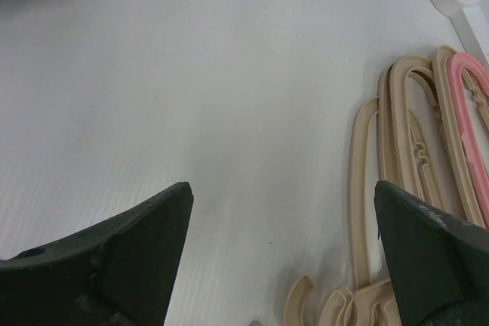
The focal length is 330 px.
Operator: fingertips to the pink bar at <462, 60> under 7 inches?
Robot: No
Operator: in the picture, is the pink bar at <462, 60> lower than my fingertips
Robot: No
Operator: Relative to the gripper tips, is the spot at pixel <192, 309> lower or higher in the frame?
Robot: Lower
